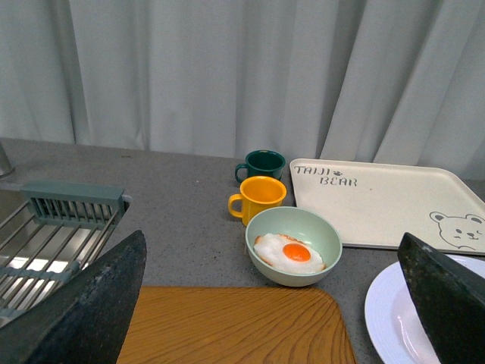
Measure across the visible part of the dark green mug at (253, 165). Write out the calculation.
True span ≈ 9.4 cm
Opposite edges: (236, 167), (285, 163)
Apparent span = √((285 - 236)² + (167 - 163)²) = 49 px
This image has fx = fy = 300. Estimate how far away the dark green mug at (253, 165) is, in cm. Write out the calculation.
Depth = focal length · true span / apparent span = 300 · 9.4 / 49 = 57.6 cm
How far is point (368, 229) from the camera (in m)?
0.529
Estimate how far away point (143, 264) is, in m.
0.098
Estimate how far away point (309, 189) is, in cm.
61.8
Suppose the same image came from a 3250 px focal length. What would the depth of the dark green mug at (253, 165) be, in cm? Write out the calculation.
Depth = focal length · true span / apparent span = 3250 · 9.4 / 49 = 623.5 cm
